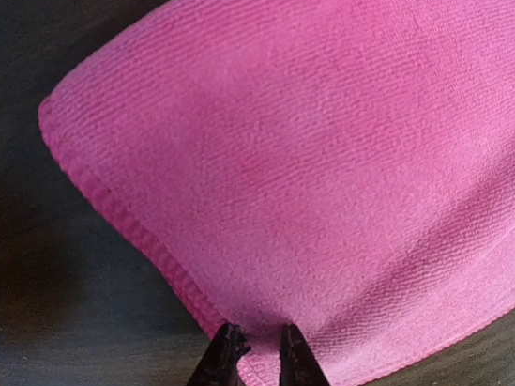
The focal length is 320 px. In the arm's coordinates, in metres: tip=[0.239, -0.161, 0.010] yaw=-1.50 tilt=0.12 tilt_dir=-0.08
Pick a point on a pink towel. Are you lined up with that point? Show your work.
Pink towel: pixel (314, 135)
Going straight down, the gripper lands at: (257, 334)
Error right in the image ≈ 0.013 m
Error up in the image ≈ 0.065 m
Image right, in the arm's axes = (cos(yaw), sin(yaw)) = (cos(-1.50), sin(-1.50)) = (0.071, -0.997)
Image up, in the arm's axes = (-sin(yaw), cos(yaw)) = (0.997, 0.071)
Move = error right × image right + error up × image up = 0.013 × (0.071, -0.997) + 0.065 × (0.997, 0.071) = (0.066, -0.008) m
Target = tip + move = (0.239, -0.161) + (0.066, -0.008) = (0.305, -0.169) m
Distance to move = √(0.066² + (-0.008)²) = 0.066 m
Lined up (within 0.02 m)? 0.066 ≥ 0.02, so no
